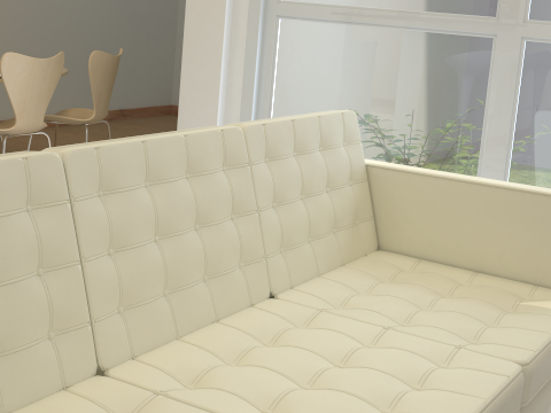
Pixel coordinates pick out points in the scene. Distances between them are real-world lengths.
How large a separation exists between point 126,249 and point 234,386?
0.40 m

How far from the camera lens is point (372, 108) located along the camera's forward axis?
5.17 meters

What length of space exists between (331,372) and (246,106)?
10.5 feet

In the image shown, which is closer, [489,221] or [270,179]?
[270,179]

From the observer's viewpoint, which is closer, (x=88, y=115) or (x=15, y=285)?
(x=15, y=285)

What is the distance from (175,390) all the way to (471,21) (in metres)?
3.17

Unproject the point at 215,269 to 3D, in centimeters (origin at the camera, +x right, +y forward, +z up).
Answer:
(-16, 267, -16)

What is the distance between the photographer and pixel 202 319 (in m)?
2.59

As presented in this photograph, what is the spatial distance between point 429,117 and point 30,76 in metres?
2.14

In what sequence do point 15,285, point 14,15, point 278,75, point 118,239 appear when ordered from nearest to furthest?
point 15,285 < point 118,239 < point 278,75 < point 14,15

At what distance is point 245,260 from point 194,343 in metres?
0.41

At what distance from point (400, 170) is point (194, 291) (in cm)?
118

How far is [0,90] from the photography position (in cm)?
833

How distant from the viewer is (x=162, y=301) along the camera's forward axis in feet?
8.07

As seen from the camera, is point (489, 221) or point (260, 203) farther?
point (489, 221)

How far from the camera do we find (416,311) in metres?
2.92

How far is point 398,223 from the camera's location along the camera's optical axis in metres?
3.54

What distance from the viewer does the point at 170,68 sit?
10463 millimetres

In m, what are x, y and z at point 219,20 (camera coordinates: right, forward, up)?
(-0.30, 5.34, 0.99)

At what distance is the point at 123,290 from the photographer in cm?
233

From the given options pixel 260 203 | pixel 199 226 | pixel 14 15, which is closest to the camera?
pixel 199 226

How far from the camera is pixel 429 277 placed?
3.29 metres

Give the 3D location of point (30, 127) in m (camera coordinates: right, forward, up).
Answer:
(-1.36, 5.55, 0.43)
